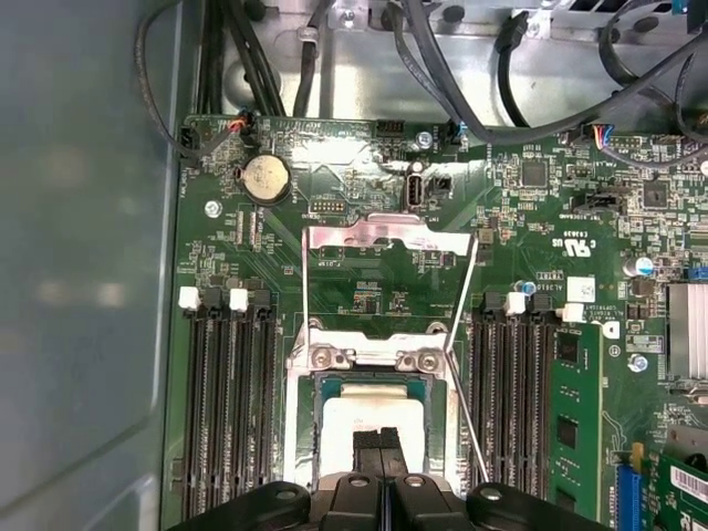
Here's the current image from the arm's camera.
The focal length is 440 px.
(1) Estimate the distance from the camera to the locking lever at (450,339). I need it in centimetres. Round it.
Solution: 19 cm
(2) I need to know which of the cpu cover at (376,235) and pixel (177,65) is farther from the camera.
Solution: pixel (177,65)
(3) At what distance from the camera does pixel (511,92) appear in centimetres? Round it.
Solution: 22 cm
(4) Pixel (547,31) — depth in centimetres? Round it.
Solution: 22 cm
